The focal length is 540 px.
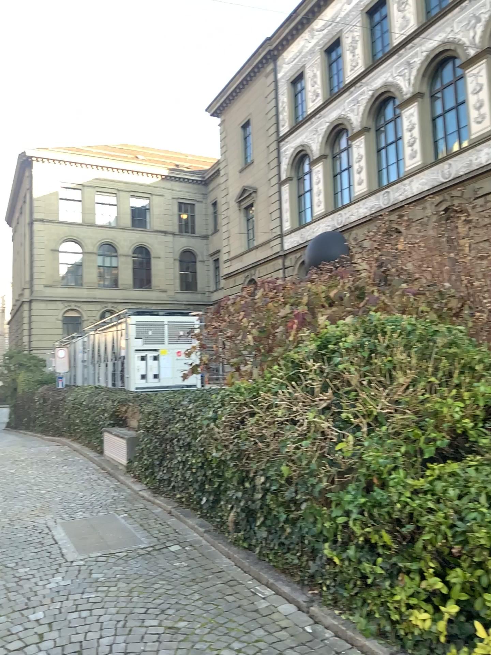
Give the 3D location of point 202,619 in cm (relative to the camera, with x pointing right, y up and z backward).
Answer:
(-28, -195, -356)

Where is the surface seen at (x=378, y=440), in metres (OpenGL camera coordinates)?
(0.87, -0.78, -3.54)

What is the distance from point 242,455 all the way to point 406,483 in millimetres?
2027

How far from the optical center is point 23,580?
4277 mm

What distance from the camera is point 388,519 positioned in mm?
3195

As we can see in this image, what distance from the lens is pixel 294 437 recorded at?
166 inches

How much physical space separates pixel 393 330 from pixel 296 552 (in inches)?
70.7

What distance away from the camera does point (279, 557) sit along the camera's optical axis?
4.17m

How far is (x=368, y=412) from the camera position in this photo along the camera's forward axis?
381 cm

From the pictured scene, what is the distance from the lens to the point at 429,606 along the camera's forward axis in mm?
2881

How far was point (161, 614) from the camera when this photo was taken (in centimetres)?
364

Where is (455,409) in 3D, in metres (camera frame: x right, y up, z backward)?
(1.30, -0.55, -3.36)

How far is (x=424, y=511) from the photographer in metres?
3.02

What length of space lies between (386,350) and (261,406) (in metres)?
1.27

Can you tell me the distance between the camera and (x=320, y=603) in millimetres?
3600
